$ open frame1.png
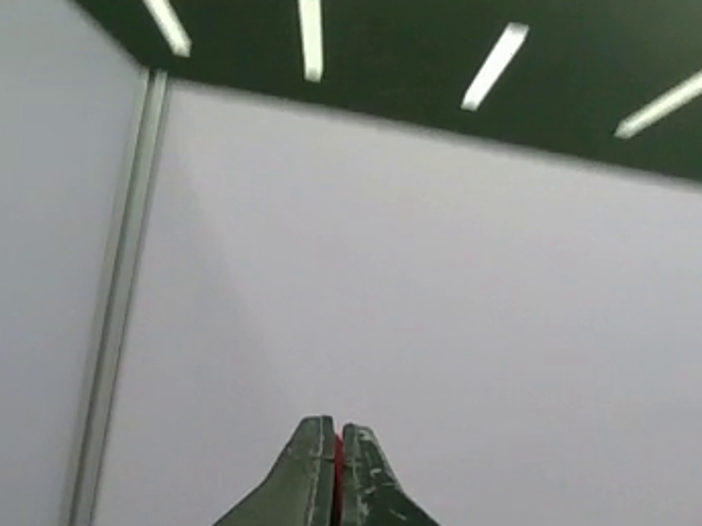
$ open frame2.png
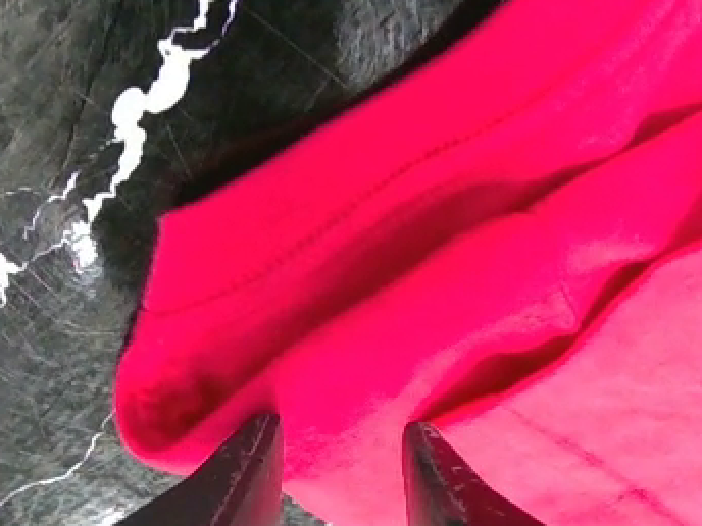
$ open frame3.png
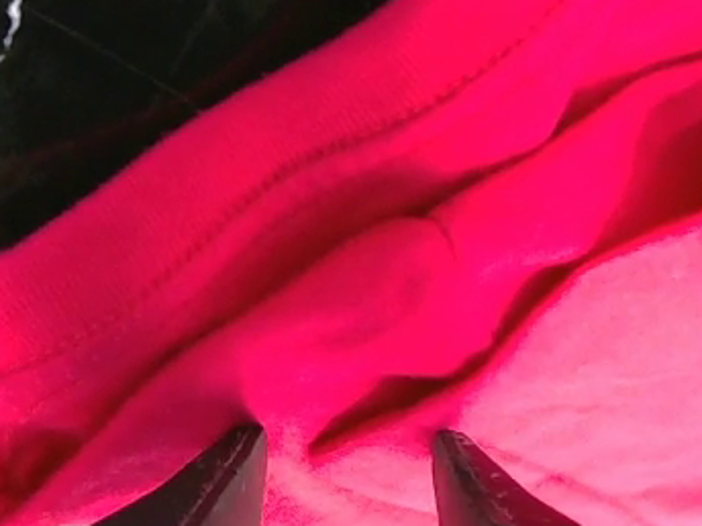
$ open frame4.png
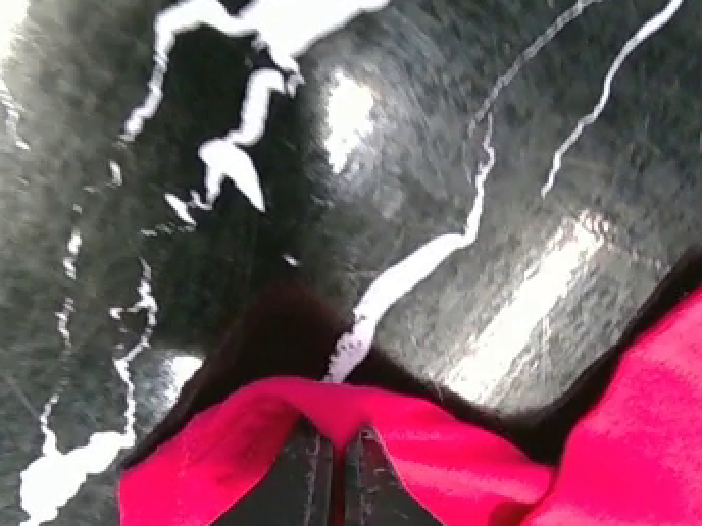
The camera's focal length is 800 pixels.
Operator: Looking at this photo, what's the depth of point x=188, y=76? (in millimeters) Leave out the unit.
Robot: 122
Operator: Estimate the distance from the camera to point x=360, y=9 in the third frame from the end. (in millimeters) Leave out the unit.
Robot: 129
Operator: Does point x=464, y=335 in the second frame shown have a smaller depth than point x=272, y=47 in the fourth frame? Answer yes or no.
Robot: No
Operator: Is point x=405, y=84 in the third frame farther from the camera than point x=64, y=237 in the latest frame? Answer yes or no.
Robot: No
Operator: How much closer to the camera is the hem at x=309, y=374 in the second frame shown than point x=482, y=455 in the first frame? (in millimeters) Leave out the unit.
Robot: 727
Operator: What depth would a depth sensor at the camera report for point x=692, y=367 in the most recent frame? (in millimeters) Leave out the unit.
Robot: 160
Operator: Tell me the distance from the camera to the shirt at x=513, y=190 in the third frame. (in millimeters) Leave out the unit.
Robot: 123
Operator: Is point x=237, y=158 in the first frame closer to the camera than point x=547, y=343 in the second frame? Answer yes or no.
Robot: No
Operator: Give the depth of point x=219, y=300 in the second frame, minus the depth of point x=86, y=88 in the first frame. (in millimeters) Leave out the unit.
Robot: -641
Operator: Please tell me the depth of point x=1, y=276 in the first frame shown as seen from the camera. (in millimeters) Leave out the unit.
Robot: 666
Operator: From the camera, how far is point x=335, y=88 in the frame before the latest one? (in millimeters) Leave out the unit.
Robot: 107
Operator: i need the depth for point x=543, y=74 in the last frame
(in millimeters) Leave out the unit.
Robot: 132
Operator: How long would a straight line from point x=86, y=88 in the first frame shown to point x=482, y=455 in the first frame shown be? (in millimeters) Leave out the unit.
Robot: 566
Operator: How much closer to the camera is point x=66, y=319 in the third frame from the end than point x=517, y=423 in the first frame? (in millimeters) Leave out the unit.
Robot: 734
